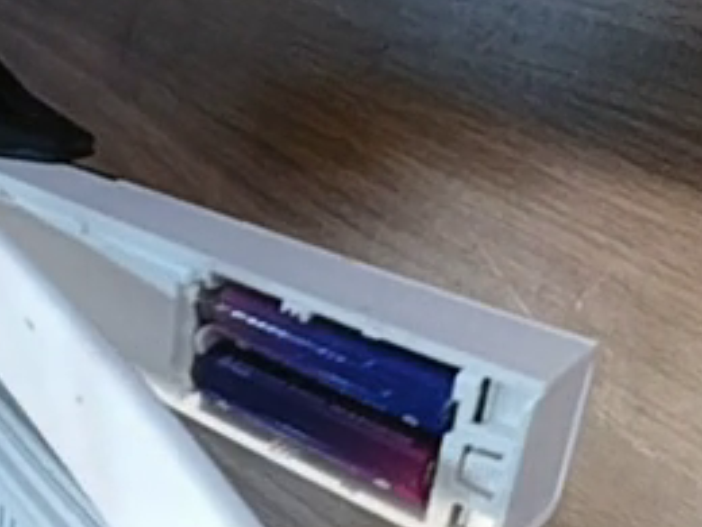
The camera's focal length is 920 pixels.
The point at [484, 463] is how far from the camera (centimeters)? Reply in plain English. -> The point at [484, 463] lies at roughly 11.7 cm from the camera.
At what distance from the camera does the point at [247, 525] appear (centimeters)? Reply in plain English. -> The point at [247, 525] is at a depth of 9.3 cm.
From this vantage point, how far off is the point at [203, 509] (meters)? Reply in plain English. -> The point at [203, 509] is at a depth of 0.095 m.
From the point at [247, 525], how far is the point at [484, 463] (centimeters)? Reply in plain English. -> The 3D distance between the point at [247, 525] and the point at [484, 463] comes to 3.7 cm.
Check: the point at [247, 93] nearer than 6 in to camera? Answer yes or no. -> No.
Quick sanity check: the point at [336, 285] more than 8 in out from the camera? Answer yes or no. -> No.
